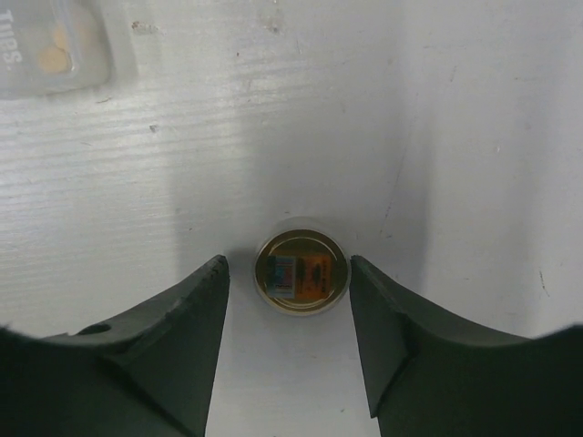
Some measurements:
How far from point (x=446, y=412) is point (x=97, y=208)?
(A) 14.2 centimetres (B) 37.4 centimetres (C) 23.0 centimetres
A
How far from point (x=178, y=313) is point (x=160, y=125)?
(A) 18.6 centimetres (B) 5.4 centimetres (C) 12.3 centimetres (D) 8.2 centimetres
D
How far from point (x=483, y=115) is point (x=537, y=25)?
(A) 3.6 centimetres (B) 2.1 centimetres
A
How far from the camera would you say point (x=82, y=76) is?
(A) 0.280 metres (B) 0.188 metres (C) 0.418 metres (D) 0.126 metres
D
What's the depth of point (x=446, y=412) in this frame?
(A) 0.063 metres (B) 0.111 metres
A
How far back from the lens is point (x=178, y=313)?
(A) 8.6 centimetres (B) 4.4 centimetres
A
